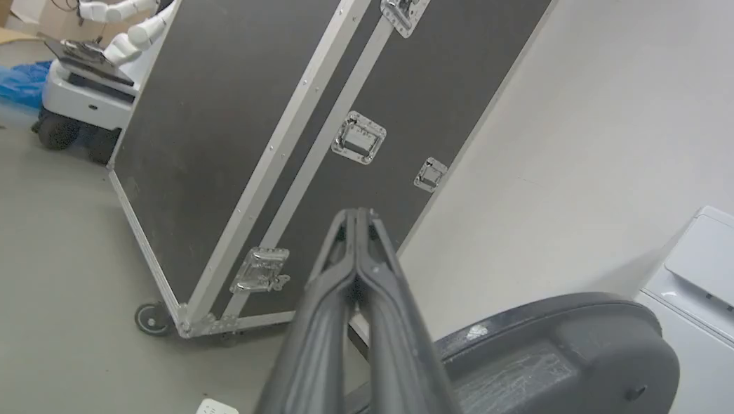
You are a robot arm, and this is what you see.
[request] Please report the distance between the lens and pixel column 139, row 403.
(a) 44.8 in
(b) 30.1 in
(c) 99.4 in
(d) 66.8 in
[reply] (b)
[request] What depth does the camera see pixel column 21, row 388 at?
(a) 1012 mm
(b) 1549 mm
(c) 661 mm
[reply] (c)
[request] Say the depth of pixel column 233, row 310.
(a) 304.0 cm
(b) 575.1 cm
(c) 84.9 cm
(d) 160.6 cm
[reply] (c)
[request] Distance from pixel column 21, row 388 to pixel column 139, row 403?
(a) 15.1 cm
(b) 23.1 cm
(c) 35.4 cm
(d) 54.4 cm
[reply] (b)
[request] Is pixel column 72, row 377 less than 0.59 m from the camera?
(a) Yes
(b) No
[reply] (b)
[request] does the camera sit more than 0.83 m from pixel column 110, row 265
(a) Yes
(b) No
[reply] (a)
